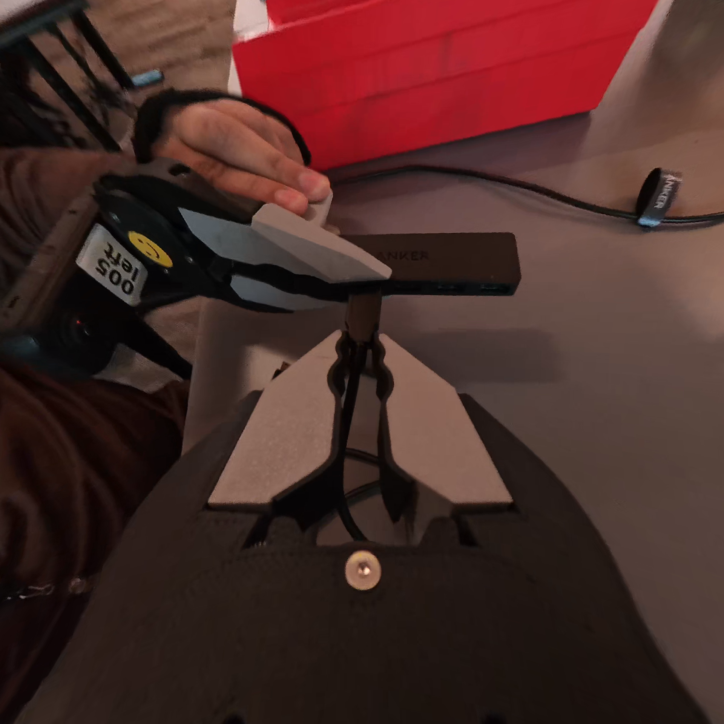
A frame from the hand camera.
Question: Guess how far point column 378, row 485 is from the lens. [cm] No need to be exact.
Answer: 17

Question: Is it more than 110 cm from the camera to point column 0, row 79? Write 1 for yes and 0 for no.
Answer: 1

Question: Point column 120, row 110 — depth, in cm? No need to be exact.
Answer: 199

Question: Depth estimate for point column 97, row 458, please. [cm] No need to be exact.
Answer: 27

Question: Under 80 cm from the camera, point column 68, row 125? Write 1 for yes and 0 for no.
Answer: 0

